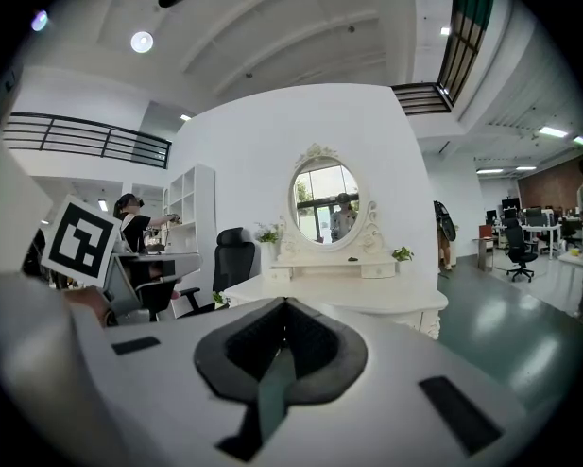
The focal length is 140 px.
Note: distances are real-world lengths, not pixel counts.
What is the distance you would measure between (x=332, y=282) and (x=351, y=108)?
1143 mm

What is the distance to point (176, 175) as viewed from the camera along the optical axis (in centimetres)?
216.9

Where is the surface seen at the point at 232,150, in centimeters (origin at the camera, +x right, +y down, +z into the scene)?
(-62.3, -88.2, 132.6)

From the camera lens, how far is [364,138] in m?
0.742

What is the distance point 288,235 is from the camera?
971 mm

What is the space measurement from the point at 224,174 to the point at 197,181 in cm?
30.6

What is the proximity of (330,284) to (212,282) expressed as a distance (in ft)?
4.086

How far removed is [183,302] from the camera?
1064 millimetres

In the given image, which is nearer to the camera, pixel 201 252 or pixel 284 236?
pixel 284 236

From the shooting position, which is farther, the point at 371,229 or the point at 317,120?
the point at 317,120

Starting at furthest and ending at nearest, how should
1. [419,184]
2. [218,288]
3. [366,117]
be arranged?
[218,288], [366,117], [419,184]

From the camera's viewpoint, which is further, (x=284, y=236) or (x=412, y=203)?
(x=284, y=236)

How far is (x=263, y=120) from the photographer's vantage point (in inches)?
43.93

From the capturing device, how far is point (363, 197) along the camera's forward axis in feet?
2.480

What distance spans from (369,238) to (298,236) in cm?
44.1

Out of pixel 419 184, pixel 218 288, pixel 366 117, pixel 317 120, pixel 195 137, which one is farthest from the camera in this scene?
pixel 195 137

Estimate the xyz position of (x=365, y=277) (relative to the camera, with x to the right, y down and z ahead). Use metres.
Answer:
(0.379, 0.227, 0.675)

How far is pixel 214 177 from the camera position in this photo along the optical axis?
58.91 inches

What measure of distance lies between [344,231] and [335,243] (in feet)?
0.305

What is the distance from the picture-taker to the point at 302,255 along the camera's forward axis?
0.938 m

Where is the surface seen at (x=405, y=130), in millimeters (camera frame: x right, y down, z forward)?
(720, -637, 635)

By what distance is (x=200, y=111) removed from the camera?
2532 mm

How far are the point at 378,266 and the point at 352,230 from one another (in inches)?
9.82
